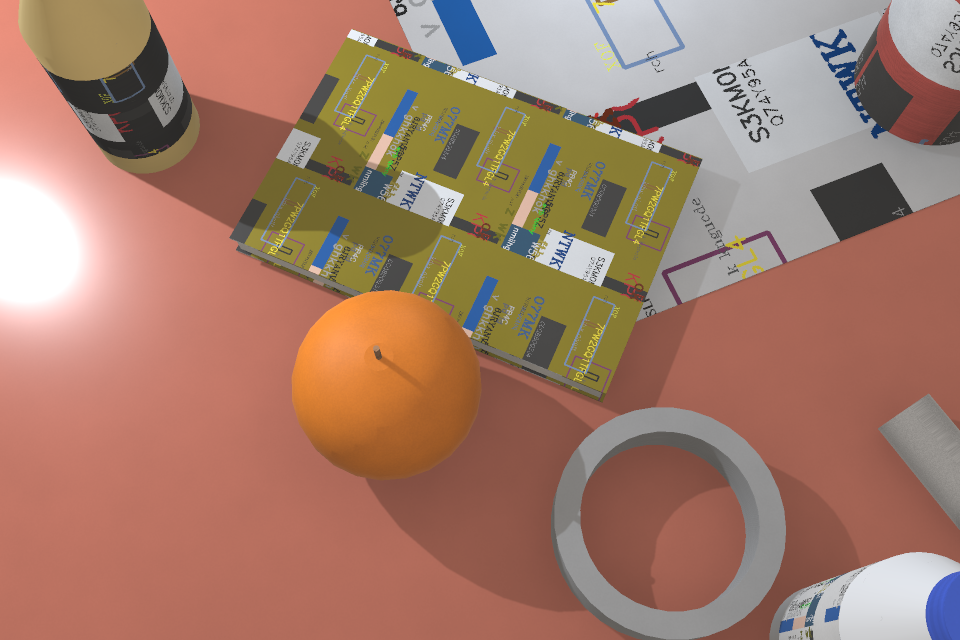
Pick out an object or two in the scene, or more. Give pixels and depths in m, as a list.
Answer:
- book [473, 208]: 0.486 m

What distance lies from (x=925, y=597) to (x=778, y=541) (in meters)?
0.114

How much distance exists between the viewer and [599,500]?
450 mm

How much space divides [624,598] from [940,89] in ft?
0.911

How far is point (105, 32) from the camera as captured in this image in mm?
419

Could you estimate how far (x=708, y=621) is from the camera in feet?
1.339

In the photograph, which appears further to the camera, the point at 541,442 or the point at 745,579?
the point at 541,442

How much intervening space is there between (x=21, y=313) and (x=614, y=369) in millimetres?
286

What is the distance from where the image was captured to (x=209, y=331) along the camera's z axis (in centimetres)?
48.0

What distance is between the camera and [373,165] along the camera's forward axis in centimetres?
49.5

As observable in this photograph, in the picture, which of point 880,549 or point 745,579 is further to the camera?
point 880,549

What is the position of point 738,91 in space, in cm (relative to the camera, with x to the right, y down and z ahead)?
(13.6, -12.1, 52.6)

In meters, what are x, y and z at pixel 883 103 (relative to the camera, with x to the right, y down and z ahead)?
(0.202, -0.108, 0.499)

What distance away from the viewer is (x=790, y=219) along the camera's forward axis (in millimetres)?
499

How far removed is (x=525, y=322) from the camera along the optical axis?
18.29 inches

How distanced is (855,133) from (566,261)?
0.173 metres

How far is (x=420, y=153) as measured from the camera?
49.7 cm

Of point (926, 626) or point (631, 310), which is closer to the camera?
point (926, 626)
